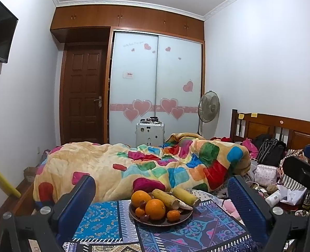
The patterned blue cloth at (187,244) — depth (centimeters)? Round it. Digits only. 30
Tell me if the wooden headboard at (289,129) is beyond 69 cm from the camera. yes
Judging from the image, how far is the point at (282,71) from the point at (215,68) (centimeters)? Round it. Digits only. 120
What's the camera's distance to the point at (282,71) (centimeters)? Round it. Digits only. 109
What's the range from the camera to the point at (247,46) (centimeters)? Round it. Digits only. 150
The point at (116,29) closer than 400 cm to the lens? yes
